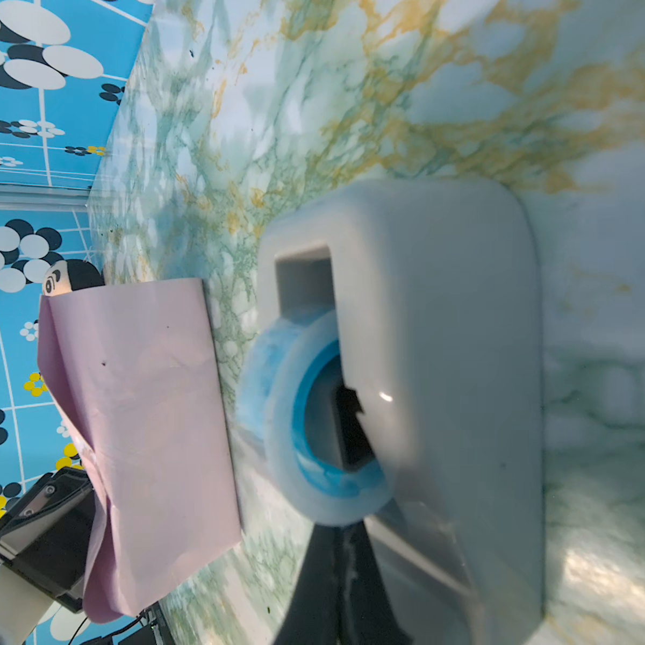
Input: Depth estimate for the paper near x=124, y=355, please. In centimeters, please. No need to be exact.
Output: The paper near x=124, y=355 sits about 22 centimeters away.
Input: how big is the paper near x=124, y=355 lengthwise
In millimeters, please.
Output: I'd guess 180 millimeters.
